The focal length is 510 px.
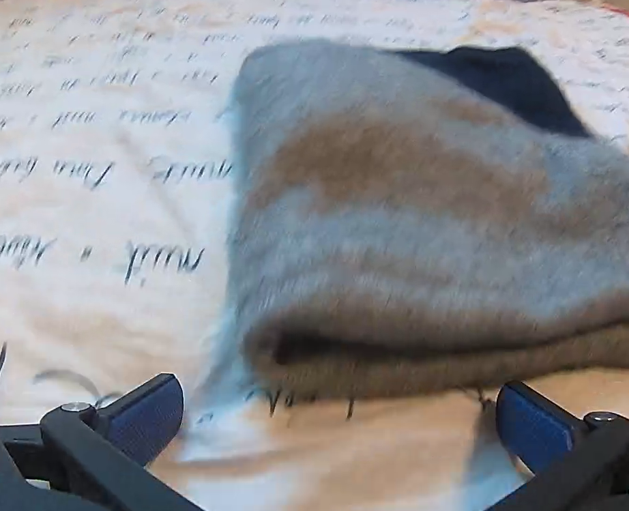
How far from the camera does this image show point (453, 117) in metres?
0.241

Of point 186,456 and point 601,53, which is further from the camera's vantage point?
point 601,53

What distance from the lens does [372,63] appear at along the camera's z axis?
0.266 metres

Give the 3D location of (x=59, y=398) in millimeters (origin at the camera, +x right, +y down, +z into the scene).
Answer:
(-81, 44, 142)

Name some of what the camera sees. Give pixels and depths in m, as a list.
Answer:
- grey knitted garment [462, 223]: 0.194 m

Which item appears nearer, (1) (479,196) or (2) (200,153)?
(1) (479,196)

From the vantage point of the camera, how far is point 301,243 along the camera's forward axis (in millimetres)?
159

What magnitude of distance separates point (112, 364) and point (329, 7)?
52.5cm

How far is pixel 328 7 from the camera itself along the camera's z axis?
1.823 feet

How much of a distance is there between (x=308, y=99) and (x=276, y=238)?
0.087 metres

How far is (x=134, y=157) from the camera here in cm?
25.5

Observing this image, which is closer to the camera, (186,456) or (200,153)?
(186,456)

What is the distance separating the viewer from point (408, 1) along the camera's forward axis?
0.624 metres

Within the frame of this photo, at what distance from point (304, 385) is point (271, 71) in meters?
0.184

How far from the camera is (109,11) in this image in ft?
1.719

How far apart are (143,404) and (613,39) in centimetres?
76.6

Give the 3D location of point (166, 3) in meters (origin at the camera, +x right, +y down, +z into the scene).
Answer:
(-0.182, -0.303, 0.542)

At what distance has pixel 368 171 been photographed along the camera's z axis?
0.207m
